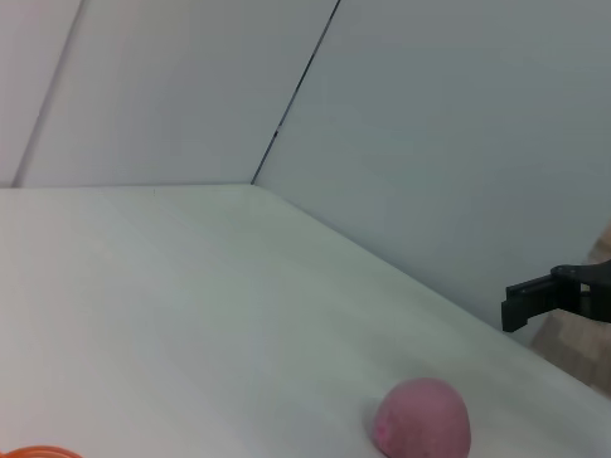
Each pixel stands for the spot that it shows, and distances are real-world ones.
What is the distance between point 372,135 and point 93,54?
1.274ft

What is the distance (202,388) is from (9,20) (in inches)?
11.18

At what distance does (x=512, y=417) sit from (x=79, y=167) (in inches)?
16.97

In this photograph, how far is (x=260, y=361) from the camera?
0.539 meters

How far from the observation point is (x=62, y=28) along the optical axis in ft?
1.898

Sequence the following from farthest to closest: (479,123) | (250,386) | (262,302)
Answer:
(479,123)
(262,302)
(250,386)

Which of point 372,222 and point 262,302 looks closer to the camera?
point 262,302

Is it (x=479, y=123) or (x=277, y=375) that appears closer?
(x=277, y=375)

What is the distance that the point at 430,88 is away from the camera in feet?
2.906

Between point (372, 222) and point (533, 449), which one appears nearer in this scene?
point (533, 449)

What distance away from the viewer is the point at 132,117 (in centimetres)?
70.1

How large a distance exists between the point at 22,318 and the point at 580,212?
1.964 ft

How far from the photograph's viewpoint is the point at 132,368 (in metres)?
0.461

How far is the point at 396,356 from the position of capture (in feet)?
2.175

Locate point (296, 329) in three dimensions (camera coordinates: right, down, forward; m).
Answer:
(-0.007, 0.082, 0.622)

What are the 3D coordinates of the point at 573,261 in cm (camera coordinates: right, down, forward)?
(29.2, 3.5, 83.7)

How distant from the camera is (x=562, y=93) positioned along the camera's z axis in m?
0.827

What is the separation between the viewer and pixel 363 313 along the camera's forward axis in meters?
0.724

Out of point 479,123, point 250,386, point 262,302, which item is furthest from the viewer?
point 479,123

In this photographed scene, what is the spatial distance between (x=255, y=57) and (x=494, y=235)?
0.331 m

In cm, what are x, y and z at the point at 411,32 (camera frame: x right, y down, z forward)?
(12.1, -22.5, 89.0)

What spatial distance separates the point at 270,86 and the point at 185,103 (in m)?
0.150

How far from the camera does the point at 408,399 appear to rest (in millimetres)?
483
